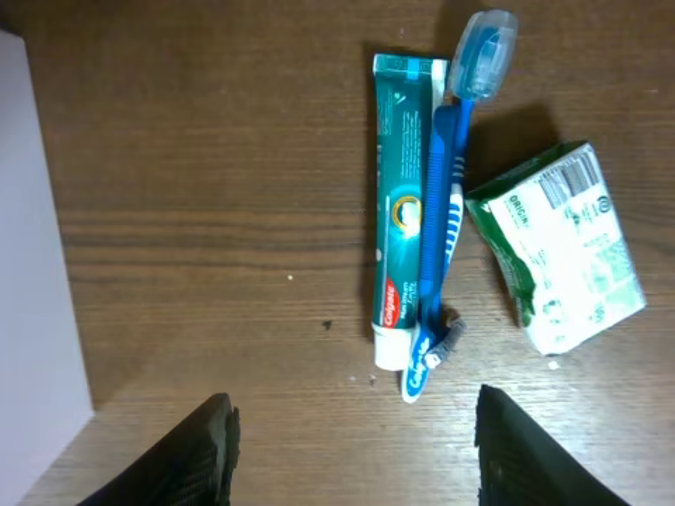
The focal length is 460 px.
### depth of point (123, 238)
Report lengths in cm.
22.6 cm

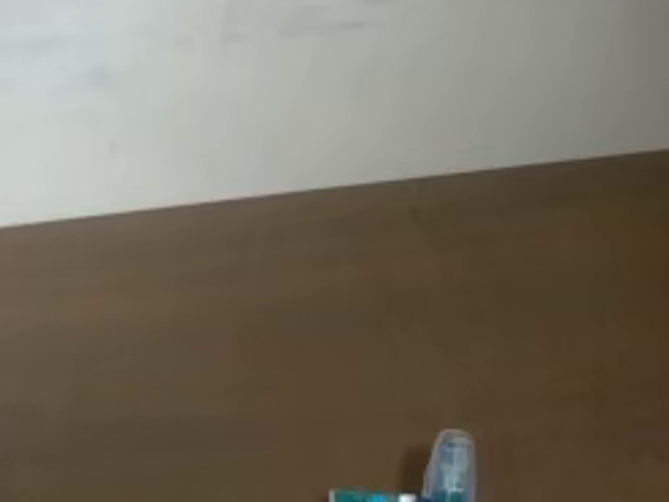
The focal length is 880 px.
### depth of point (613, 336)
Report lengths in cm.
44.5 cm

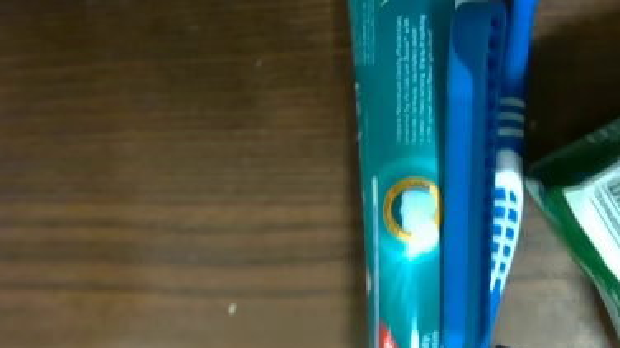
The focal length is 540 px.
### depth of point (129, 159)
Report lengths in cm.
16.0 cm

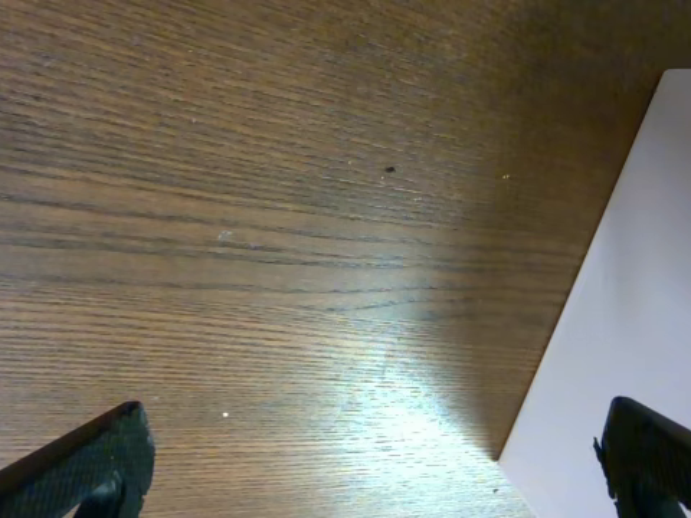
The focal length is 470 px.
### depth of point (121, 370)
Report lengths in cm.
15.1 cm

